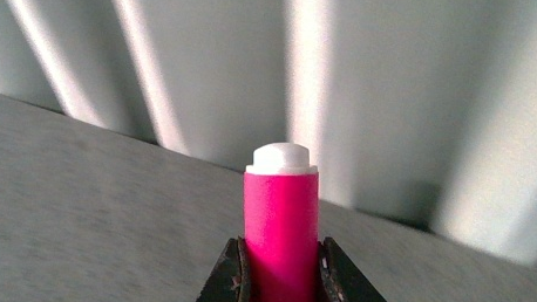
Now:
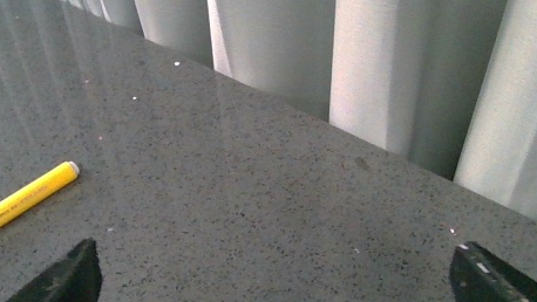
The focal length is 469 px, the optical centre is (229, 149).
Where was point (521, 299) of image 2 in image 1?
on the gripper
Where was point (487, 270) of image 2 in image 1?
on the gripper
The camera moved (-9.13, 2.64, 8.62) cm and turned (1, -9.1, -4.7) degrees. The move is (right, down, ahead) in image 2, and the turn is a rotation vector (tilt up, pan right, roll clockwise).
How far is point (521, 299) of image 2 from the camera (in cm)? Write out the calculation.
In image 1: it moves with the camera, so can't triangulate
Depth by eye: about 7.8 cm
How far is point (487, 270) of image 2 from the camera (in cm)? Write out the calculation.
In image 1: it moves with the camera, so can't triangulate
Depth by eye: about 8.6 cm
